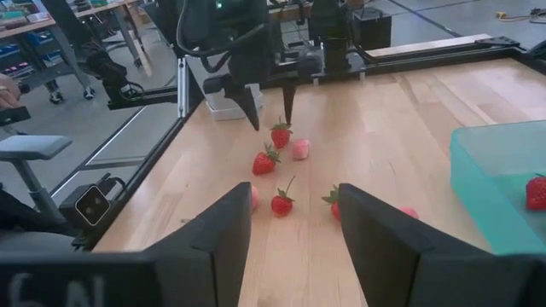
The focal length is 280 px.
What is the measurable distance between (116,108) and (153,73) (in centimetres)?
350.3

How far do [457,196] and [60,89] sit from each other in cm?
564.9

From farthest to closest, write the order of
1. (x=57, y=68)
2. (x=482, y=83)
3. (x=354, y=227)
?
(x=57, y=68), (x=482, y=83), (x=354, y=227)

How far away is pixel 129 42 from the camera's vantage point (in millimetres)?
4756

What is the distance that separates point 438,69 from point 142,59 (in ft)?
16.401

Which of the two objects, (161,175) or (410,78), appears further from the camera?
(410,78)

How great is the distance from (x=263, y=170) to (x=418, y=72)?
450mm

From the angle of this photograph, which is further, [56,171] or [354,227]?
[56,171]

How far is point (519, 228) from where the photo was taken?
0.218 meters

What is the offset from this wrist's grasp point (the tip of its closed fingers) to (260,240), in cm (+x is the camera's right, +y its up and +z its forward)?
(-2.5, -8.3, 21.5)

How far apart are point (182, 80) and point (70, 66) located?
4.586 metres

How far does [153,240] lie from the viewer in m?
0.354

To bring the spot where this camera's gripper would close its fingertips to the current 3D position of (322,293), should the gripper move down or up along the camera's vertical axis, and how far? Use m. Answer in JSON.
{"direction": "down", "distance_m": 0.114}

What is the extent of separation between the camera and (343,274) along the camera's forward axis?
271mm

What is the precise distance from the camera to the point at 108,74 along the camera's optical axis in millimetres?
749

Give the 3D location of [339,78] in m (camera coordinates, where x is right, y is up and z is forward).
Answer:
(0.160, 0.176, 0.655)

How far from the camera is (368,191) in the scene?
0.354 metres

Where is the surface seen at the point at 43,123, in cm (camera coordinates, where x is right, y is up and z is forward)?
(-305.3, 39.6, 363.3)

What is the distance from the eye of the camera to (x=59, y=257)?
35 mm

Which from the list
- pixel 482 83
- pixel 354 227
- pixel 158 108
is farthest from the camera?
pixel 158 108

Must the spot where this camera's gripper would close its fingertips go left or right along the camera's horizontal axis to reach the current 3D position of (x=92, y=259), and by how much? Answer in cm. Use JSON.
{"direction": "left", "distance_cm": 3.3}

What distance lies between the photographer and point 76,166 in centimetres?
242.3

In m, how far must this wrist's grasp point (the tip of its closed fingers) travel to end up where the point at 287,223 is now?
0.238

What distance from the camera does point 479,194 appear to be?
268 mm

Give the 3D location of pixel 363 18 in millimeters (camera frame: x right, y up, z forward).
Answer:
(734, 1094, 2229)

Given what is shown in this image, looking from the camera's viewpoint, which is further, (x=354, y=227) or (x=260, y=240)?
(x=260, y=240)

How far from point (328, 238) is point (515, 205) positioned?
20.6 cm
